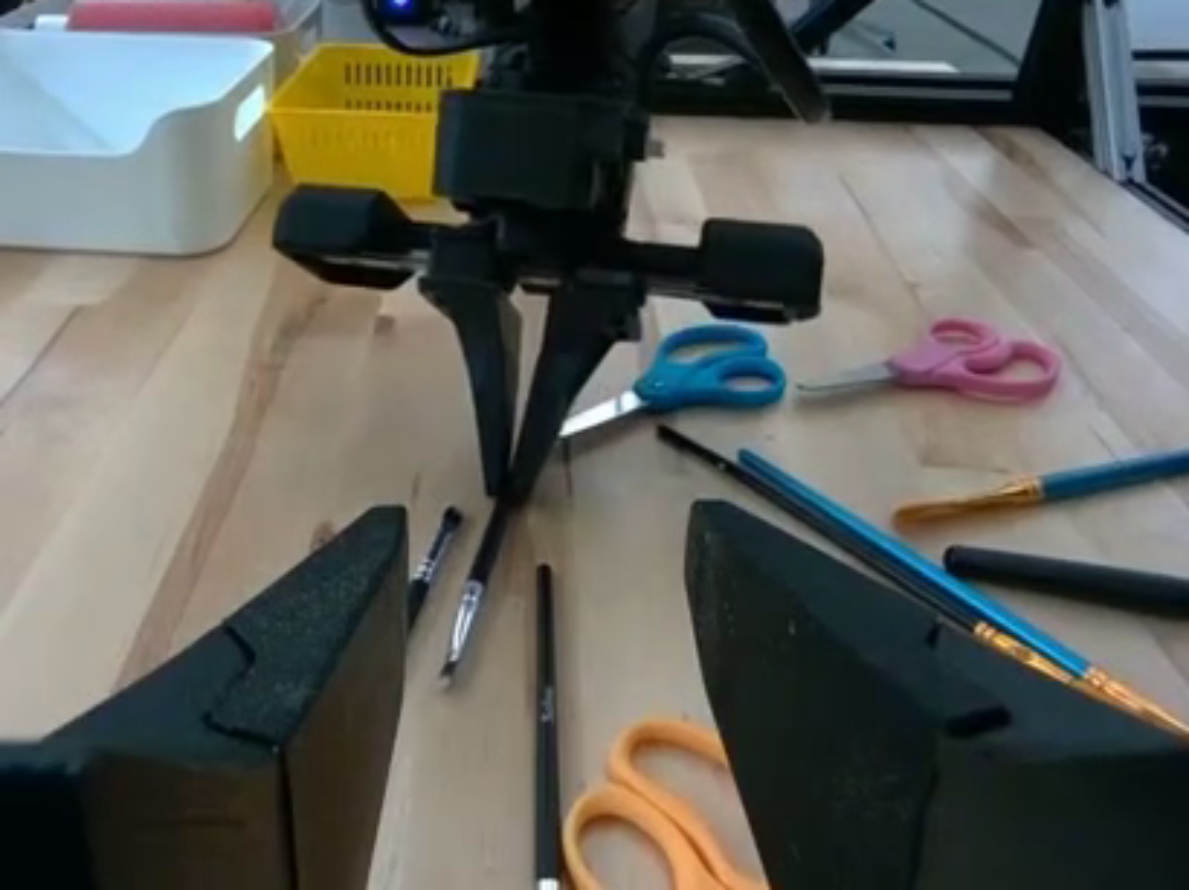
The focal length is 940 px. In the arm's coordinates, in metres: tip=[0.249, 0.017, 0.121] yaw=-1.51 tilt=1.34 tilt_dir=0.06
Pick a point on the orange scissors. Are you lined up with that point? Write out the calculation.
Orange scissors: pixel (636, 801)
Going straight down, the gripper lands: below the picture
Gap right in the picture ≈ 0.031 m
Gap up in the picture ≈ 0.056 m
Picture right, in the arm's axes = (cos(yaw), sin(yaw)) = (cos(-1.51), sin(-1.51)) = (0.061, -0.998)
Picture up, in the arm's axes = (-sin(yaw), cos(yaw)) = (0.998, 0.061)
Move = gap right × picture right + gap up × picture up = 0.031 × (0.061, -0.998) + 0.056 × (0.998, 0.061) = (0.058, -0.028) m
Goal = tip + move = (0.249, 0.017) + (0.058, -0.028) = (0.307, -0.011) m
Distance to move = √(0.058² + (-0.028)²) = 0.064 m
Lined up (within 0.02 m)? 0.064 ≥ 0.02, so no
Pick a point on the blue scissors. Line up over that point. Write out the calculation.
Blue scissors: pixel (694, 381)
Going straight down, the gripper lands: below the picture
Gap right in the picture ≈ 0.084 m
Gap up in the picture ≈ 0.246 m
Picture right, in the arm's axes = (cos(yaw), sin(yaw)) = (cos(-1.51), sin(-1.51)) = (0.061, -0.998)
Picture up, in the arm's axes = (-sin(yaw), cos(yaw)) = (0.998, 0.061)
Move = gap right × picture right + gap up × picture up = 0.084 × (0.061, -0.998) + 0.246 × (0.998, 0.061) = (0.251, -0.069) m
Goal = tip + move = (0.249, 0.017) + (0.251, -0.069) = (0.500, -0.052) m
Distance to move = √(0.251² + (-0.069)²) = 0.260 m
Lined up already (within 0.02 m)? 0.260 ≥ 0.02, so no
